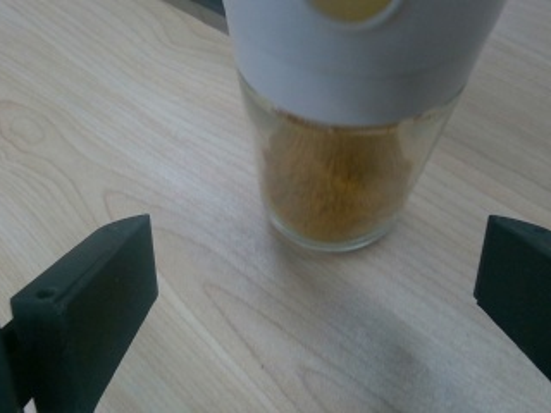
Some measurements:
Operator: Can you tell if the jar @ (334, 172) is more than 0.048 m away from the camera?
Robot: yes
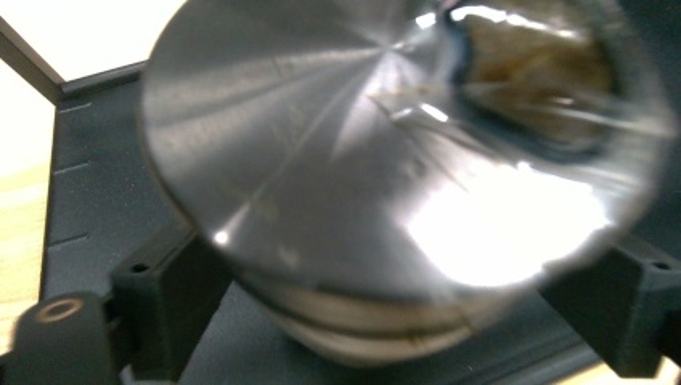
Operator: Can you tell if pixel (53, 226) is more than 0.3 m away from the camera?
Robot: no
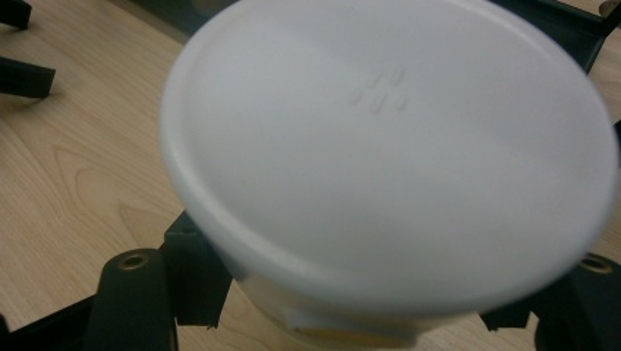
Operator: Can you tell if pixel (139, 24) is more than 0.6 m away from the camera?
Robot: no
